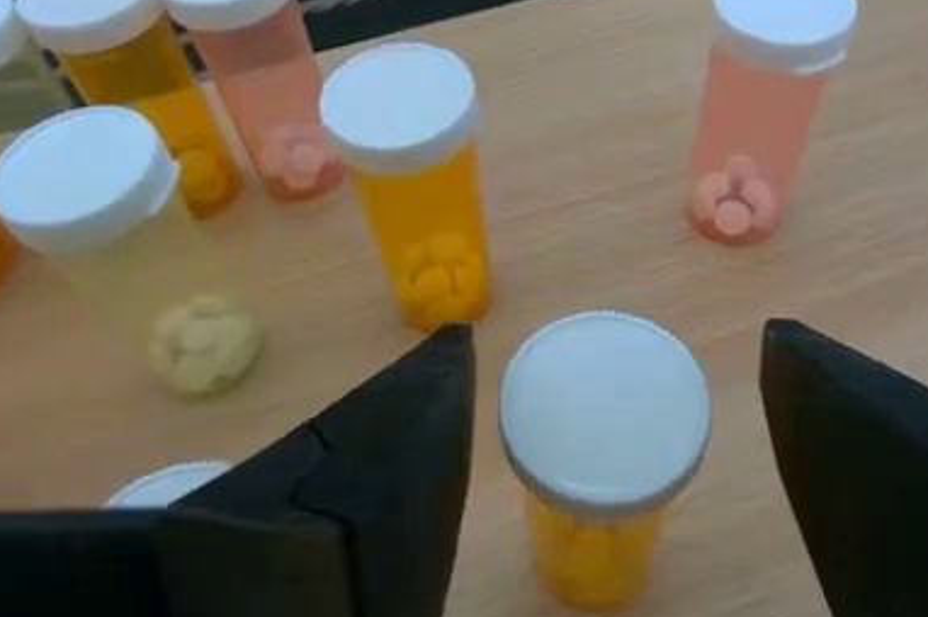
Q: The white cap near <603, 397> less wide than 4.1 cm? Reply YES or NO.
A: YES.
